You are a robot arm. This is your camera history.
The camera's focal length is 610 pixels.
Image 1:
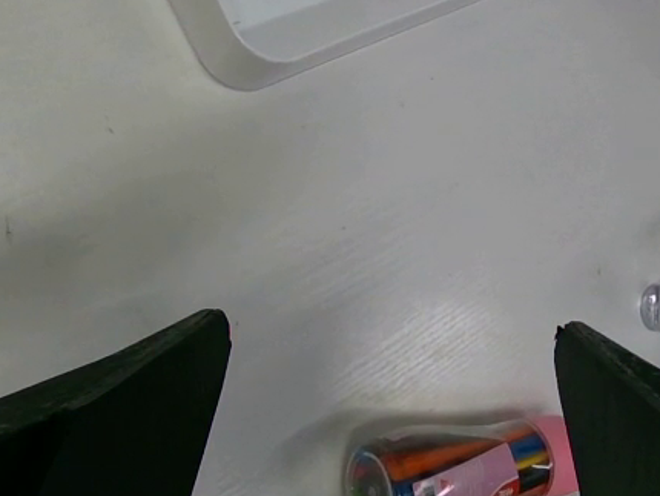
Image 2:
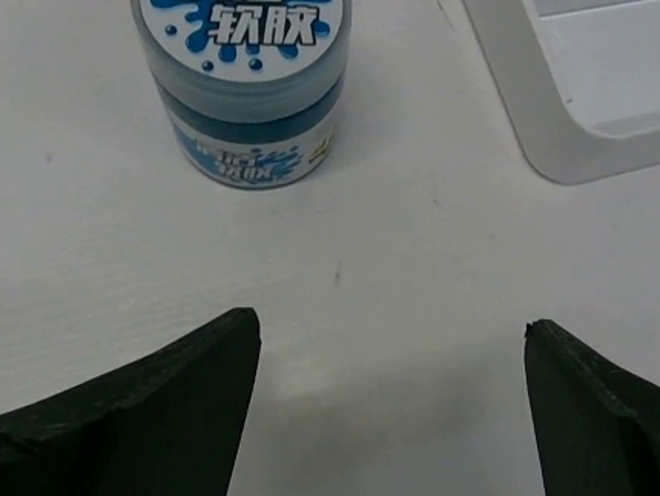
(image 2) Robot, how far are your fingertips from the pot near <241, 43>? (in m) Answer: 0.093 m
